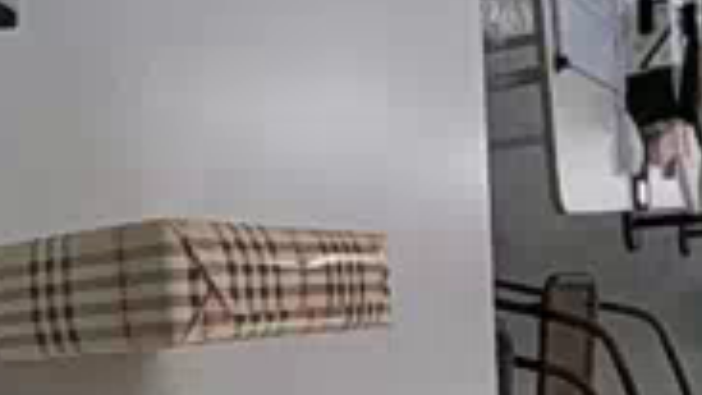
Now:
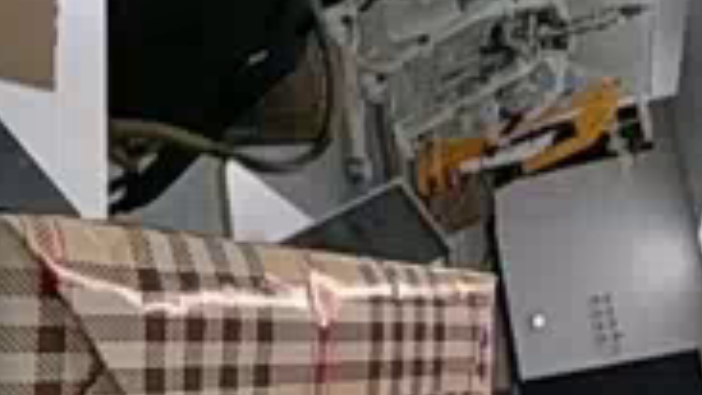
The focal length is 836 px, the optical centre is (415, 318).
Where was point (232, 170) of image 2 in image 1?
out of view
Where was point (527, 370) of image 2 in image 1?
out of view
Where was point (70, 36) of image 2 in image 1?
out of view
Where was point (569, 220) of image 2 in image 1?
out of view
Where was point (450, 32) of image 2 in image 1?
out of view
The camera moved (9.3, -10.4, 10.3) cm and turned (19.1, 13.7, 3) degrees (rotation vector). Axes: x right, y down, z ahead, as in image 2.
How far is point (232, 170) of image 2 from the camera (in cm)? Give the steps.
Same point in image 1: out of view, so can't triangulate
Estimated depth ≈ 117.4 cm
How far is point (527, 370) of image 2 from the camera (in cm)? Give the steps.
Same point in image 1: out of view, so can't triangulate
Estimated depth ≈ 984.3 cm
